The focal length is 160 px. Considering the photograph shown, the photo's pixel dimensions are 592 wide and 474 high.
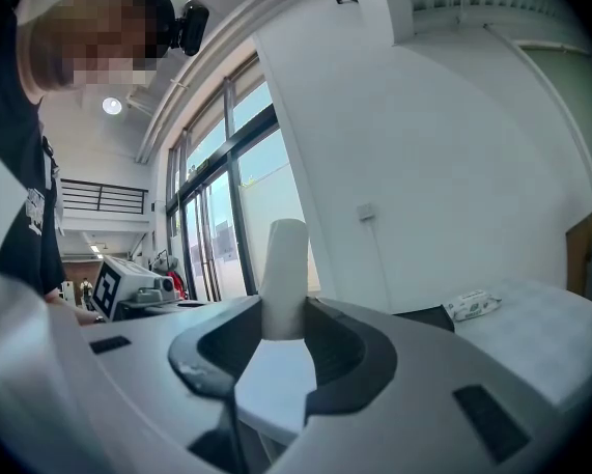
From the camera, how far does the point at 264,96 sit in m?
1.61

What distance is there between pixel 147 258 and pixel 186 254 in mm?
2118

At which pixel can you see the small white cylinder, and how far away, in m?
[284,275], 0.110 m

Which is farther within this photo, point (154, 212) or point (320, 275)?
point (154, 212)

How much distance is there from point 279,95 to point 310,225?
121.7cm

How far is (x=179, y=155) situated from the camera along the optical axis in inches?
108.25

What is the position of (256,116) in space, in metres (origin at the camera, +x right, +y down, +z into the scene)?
(-0.451, -1.409, 1.501)

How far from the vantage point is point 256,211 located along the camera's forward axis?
1.68m

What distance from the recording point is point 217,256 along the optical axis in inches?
80.07

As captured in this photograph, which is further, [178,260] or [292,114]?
[178,260]

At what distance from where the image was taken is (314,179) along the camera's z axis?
98.0cm

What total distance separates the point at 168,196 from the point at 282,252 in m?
4.33

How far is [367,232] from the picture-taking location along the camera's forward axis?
844 mm

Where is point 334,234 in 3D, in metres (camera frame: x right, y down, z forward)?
(0.232, -0.011, 0.937)

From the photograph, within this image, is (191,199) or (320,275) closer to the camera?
(320,275)

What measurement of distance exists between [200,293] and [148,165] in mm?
4277

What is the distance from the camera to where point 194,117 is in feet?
8.56

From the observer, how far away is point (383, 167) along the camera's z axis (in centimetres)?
77.5
